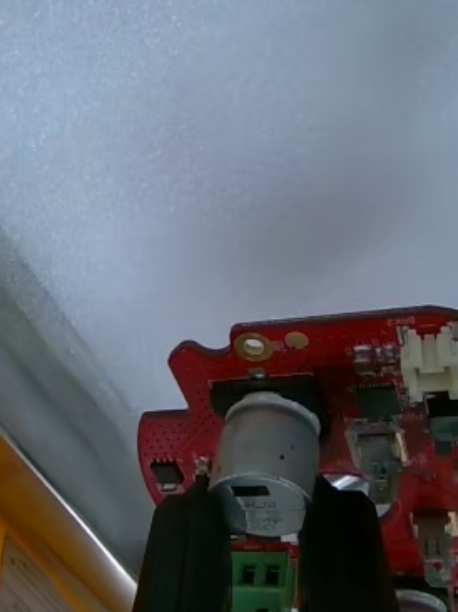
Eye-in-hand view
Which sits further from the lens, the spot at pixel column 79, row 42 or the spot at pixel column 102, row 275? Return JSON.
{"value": "spot at pixel column 102, row 275"}
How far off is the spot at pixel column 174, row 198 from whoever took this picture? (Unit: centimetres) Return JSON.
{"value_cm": 16.1}
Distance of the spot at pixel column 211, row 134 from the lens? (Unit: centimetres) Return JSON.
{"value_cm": 15.5}
